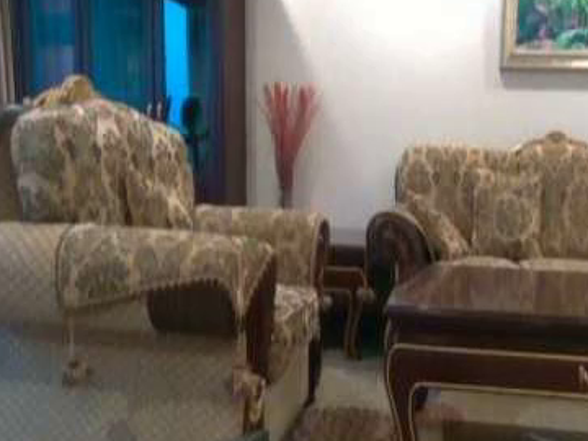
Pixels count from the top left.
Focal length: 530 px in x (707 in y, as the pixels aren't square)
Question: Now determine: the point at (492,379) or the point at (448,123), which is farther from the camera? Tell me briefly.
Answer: The point at (448,123), it's more distant.

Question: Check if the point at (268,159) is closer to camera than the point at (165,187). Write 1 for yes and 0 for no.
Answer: 0

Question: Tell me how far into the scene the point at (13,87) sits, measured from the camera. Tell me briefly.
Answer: It's about 3.99 m away.

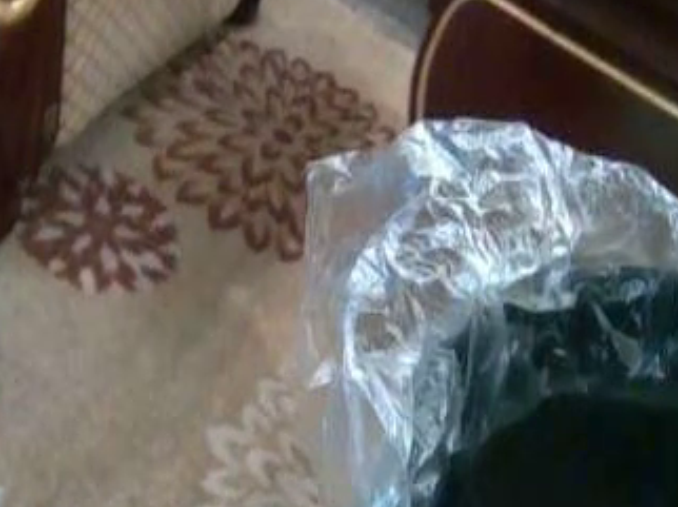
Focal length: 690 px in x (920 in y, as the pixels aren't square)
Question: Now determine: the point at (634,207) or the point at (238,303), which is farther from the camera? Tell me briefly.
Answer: The point at (238,303), it's more distant.

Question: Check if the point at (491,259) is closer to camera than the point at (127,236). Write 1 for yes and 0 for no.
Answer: 1

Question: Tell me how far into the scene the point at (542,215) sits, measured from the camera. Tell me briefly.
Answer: It's about 0.21 m away.

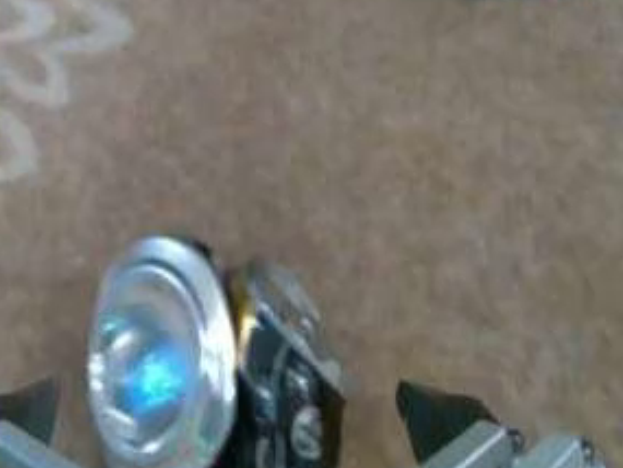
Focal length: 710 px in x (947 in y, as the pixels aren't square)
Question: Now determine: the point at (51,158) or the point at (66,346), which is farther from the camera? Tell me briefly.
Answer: The point at (51,158), it's more distant.

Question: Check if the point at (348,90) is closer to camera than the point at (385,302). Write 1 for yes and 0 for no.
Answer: 0

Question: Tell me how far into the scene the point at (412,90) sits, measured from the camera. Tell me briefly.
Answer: It's about 0.38 m away.

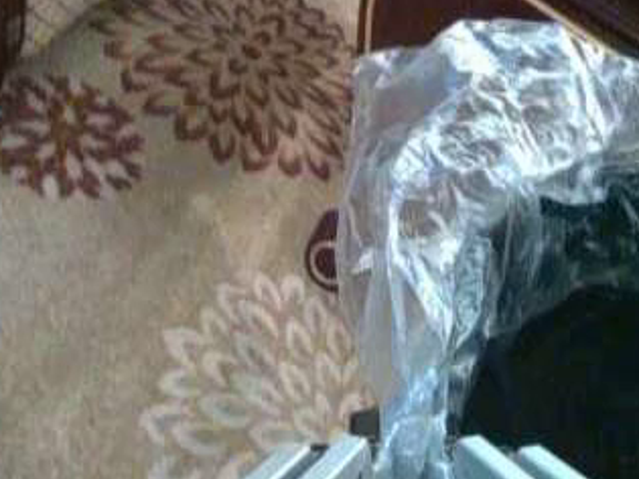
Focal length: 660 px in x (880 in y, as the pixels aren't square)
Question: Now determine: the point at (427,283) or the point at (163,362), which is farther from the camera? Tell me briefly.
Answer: The point at (163,362), it's more distant.

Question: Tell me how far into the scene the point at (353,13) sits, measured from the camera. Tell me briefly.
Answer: It's about 1.53 m away.

